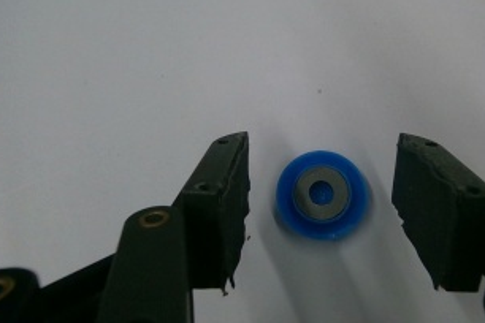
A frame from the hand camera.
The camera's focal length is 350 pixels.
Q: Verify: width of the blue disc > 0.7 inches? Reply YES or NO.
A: YES.
